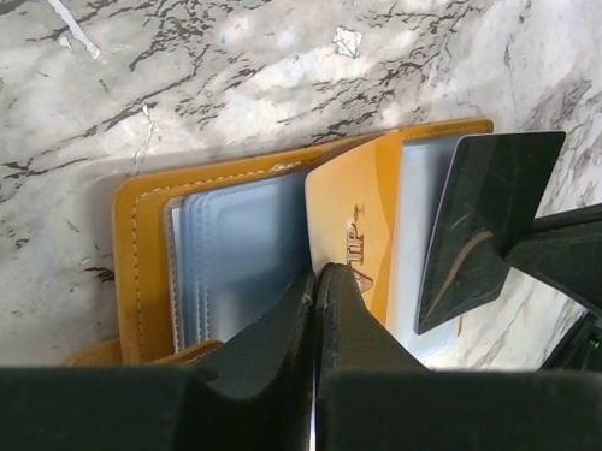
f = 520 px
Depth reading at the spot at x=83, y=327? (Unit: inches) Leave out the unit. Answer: 4.8
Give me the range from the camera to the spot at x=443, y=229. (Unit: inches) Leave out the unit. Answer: 7.3
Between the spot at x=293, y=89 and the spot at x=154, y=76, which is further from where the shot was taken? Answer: spot at x=293, y=89
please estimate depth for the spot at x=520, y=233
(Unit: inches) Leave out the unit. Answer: 8.3
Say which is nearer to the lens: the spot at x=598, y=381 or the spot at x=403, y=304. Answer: spot at x=598, y=381
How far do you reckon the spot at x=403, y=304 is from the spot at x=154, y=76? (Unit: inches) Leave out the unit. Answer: 4.8
